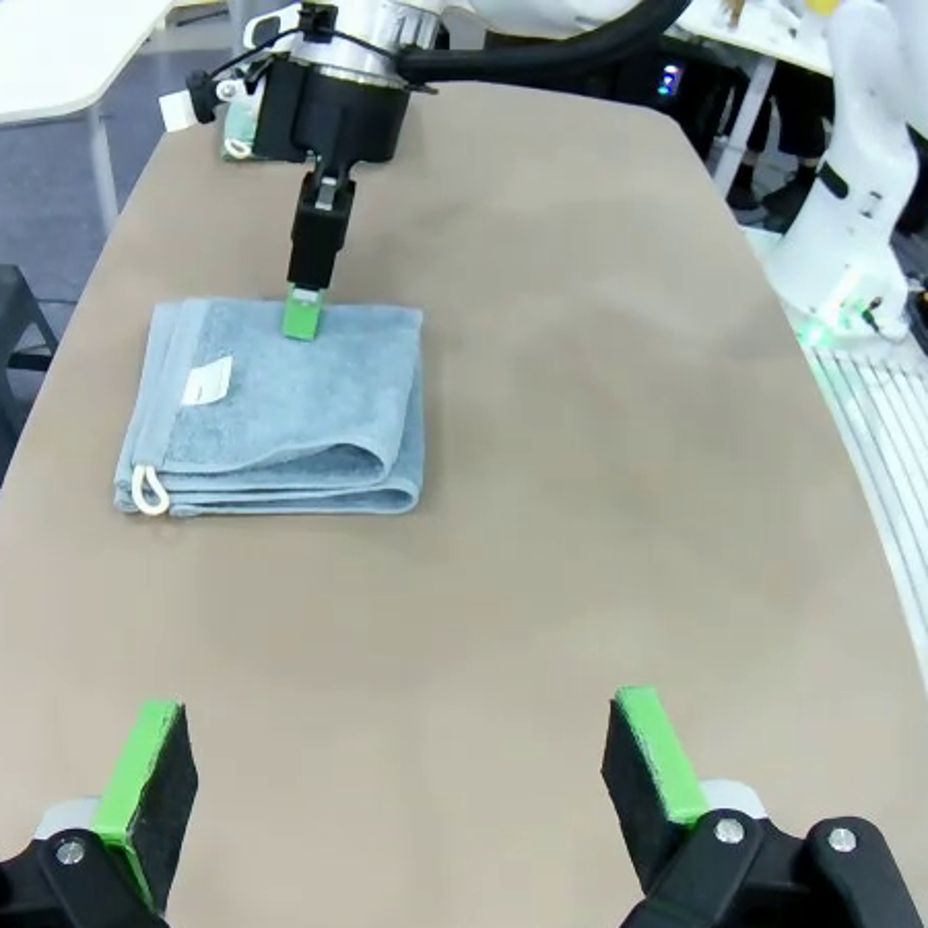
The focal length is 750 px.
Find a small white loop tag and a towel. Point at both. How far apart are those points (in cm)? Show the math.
Small white loop tag: pixel (145, 475), depth ≈ 43.2 cm
Towel: pixel (256, 421), depth ≈ 46.0 cm
Gap across the image ≈ 7.2 cm
Depth gap = 46.0 − 43.2 = 2.8 cm
Distance = √(gap across the image² + depth gap²) = √(7.2² + 2.8²) = 7.7 cm
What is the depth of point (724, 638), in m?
0.411
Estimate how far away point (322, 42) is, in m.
0.382
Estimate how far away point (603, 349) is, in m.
0.545
